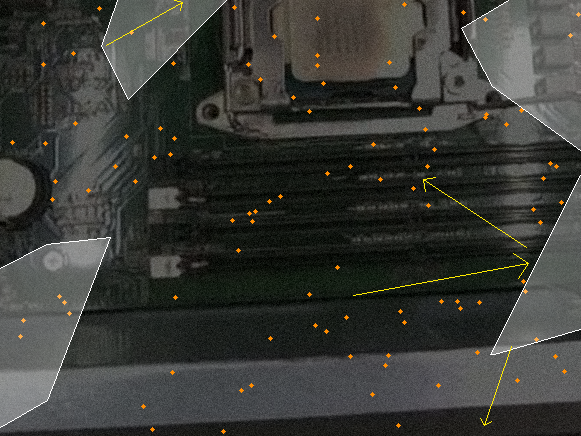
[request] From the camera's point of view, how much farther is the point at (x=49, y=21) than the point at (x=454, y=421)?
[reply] about 16.1 centimetres
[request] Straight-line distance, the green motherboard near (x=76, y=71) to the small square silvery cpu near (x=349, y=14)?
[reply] about 9.4 centimetres
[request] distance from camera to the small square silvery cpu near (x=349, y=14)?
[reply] about 22.0 centimetres
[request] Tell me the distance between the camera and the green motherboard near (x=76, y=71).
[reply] about 23.5 centimetres
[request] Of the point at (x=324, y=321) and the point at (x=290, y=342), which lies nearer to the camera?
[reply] the point at (x=290, y=342)
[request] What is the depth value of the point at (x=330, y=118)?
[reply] about 22.5 centimetres
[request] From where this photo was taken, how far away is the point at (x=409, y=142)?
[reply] about 22.5 centimetres
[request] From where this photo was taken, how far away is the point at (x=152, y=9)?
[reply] about 23.4 centimetres
